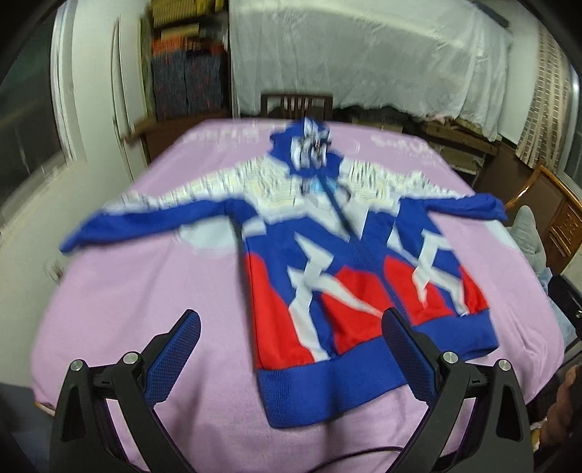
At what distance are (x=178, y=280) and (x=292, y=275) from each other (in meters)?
0.131

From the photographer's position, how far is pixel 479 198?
0.397 m

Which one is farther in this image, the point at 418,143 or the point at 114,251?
the point at 418,143

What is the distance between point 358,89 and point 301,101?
0.385 m

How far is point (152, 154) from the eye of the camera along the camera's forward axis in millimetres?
1224

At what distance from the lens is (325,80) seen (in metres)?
0.956

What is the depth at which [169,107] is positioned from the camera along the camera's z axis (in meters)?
1.128

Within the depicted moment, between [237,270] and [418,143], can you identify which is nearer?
[237,270]

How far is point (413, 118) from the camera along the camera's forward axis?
1077mm

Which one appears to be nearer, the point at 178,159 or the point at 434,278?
the point at 434,278

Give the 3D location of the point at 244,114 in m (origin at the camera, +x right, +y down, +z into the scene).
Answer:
(-0.278, -0.782, 1.130)

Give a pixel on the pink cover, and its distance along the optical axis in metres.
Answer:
(145, 298), 0.210 metres

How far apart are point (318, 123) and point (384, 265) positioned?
0.515 meters

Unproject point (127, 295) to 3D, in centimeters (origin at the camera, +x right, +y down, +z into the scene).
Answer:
(-19.5, 5.7, 20.8)

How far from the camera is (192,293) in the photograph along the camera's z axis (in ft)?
0.722

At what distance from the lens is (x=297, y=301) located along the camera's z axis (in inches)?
8.19

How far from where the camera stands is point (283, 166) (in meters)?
0.426

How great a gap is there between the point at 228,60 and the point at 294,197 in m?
1.238
